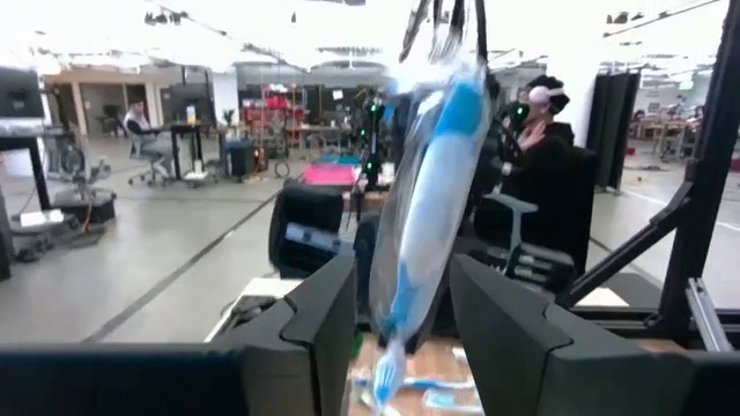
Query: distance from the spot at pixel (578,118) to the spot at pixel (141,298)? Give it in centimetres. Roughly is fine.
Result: ~512 cm
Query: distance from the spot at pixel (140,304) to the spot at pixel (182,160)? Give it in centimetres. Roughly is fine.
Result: ~374 cm
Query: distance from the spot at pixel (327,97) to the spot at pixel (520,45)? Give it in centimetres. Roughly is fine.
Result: ~261 cm
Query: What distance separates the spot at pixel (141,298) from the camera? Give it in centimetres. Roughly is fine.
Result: ~250 cm
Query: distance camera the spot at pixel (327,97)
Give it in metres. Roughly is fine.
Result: ~5.30 m
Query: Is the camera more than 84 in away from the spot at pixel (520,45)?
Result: yes
